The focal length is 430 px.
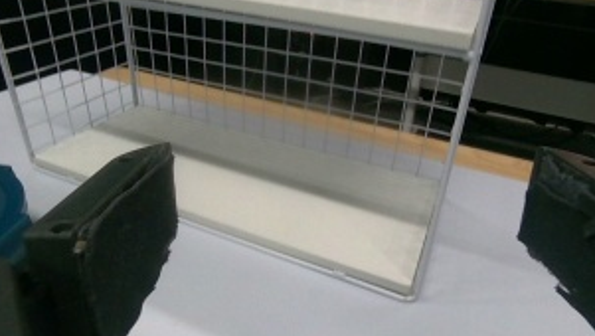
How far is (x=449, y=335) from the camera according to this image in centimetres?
29.9

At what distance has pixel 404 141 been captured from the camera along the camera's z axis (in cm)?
55.2

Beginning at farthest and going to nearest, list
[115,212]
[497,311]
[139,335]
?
[497,311] → [139,335] → [115,212]

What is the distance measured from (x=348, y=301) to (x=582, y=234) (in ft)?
0.847

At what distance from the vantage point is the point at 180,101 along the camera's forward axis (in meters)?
0.586

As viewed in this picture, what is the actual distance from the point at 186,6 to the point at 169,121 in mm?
259

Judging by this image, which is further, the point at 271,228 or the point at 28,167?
the point at 28,167

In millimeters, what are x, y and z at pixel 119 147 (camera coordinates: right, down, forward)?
(-193, -23, 468)

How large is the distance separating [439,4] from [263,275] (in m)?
0.241

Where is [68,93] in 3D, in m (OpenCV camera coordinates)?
(-0.324, -0.105, 0.606)

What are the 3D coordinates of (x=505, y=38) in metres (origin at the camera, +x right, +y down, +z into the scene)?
(0.771, -0.481, 1.555)

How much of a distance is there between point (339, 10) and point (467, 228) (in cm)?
24.9

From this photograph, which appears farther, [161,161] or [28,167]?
[28,167]

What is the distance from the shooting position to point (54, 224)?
68mm

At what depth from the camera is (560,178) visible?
3.28 inches

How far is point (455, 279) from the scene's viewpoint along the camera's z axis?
0.343 metres

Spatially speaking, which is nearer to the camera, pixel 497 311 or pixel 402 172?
pixel 497 311

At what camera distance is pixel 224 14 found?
276 mm

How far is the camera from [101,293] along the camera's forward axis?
0.234 ft

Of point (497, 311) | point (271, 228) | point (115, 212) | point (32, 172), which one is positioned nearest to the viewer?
point (115, 212)

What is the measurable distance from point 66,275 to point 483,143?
6.450ft

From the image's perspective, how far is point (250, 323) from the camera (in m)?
0.300

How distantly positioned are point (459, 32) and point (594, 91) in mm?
1573
